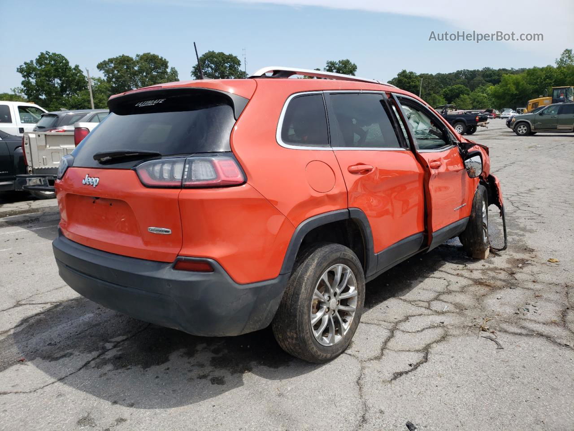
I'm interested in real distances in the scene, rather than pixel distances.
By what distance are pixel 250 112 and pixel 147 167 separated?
63cm

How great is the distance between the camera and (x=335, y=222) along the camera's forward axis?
9.32 ft

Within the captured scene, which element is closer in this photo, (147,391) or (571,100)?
(147,391)

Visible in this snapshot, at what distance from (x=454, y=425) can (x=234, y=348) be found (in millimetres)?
1429

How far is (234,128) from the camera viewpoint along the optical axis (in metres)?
2.32

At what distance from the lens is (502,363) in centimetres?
273

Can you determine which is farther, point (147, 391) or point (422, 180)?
point (422, 180)

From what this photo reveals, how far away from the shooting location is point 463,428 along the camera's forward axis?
85.0 inches

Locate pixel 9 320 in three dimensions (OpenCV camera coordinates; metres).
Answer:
(-2.18, 0.82, 3.41)

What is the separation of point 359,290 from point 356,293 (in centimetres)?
5

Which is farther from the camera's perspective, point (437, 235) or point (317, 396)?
point (437, 235)

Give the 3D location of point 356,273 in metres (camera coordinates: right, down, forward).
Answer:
(0.46, 0.39, 2.89)

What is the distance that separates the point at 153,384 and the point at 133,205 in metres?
1.07

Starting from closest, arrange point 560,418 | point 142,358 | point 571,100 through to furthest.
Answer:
point 560,418 → point 142,358 → point 571,100

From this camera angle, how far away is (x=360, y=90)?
3.29 m

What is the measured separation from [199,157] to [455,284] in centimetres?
296

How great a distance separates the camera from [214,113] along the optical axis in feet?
7.77

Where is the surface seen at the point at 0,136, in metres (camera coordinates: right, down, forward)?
(-5.41, -1.48, 8.20)

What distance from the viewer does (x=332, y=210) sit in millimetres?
2619

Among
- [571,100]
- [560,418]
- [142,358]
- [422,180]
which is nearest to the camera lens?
[560,418]

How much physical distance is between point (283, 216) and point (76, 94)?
53.4 metres

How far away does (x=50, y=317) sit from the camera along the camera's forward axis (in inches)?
136

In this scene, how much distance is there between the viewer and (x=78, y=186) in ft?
8.68
